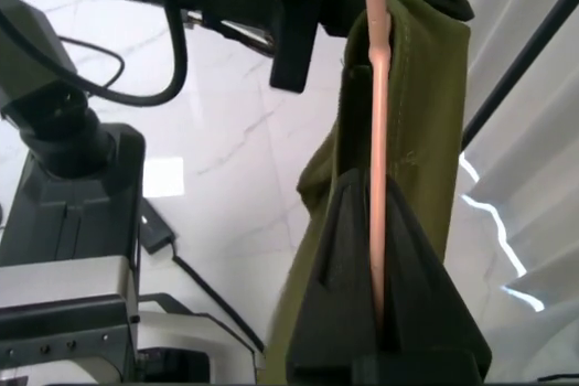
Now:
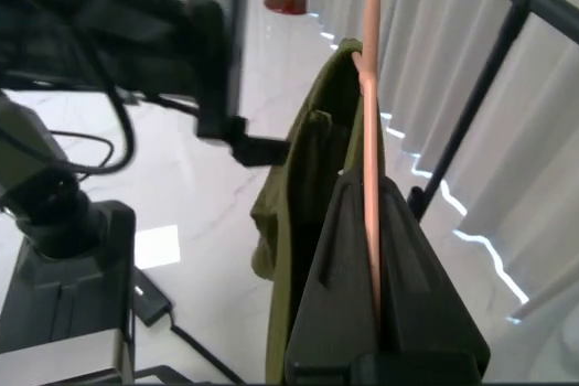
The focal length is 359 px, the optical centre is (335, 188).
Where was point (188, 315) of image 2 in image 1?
[190, 248]
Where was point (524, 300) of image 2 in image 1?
[522, 272]
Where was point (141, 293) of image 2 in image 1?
[145, 222]
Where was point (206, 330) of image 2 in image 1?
[207, 264]
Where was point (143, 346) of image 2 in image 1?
[146, 273]
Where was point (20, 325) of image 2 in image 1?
[25, 240]
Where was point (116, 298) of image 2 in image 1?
[123, 225]
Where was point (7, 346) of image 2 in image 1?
[12, 259]
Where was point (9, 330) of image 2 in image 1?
[14, 243]
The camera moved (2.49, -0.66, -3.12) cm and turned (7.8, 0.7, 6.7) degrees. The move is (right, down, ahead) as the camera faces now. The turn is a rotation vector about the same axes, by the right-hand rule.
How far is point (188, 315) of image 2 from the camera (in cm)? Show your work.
Same point in image 1: (190, 248)
Lens distortion: small
With the camera's turn undone = (190, 248) rotated by (-7.8, -0.7, -6.7) degrees = (191, 318)
Shift in x = 191 - 188 = 3 px, too small to triangulate
Depth by eye ≈ 118.4 cm
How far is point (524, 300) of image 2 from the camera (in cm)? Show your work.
Same point in image 1: (522, 272)
Lens distortion: small
With the camera's turn undone = (522, 272) rotated by (-7.8, -0.7, -6.7) degrees = (535, 301)
Shift in x = 535 - 524 = 11 px
Pixels from centre = 535 - 335 = 200 px
Depth = (focal length * move right - pixels from centre * move ahead) / shift = (359 * 2.49 - 200 * (-3.12)) / 11 = (893.91 - (-624)) / 11 = 1517.91 / 11 = 138.0 cm
